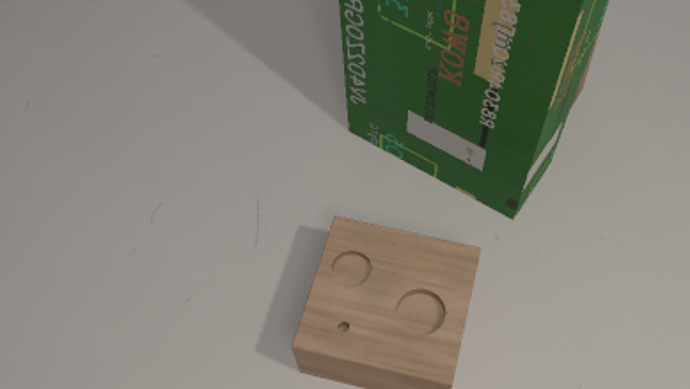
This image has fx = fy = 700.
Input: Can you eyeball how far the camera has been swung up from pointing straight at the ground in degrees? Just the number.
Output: 32
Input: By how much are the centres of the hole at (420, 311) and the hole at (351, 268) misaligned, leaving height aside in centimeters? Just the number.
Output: 3
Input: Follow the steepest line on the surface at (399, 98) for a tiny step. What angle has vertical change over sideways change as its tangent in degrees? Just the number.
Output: 90
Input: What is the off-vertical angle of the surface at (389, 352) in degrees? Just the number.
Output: 90
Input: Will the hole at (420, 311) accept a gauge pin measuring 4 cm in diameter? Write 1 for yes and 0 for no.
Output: 0
